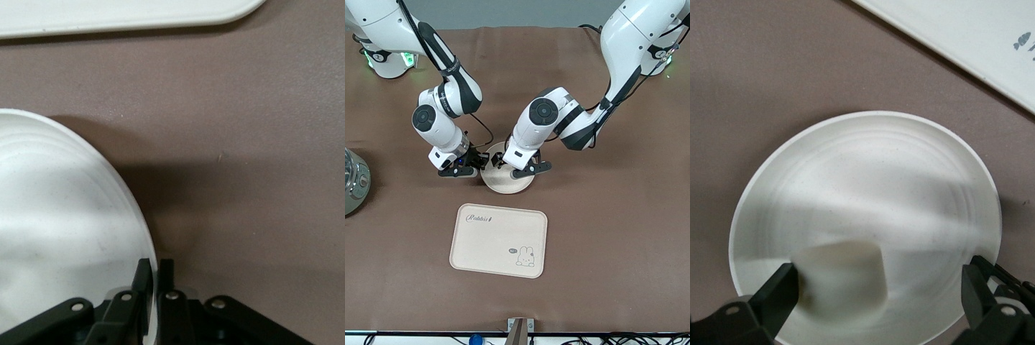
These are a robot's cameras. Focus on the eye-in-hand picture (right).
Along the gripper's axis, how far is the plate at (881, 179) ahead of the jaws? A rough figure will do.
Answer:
5 cm
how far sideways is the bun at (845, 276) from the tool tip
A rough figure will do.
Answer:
left by 2 cm
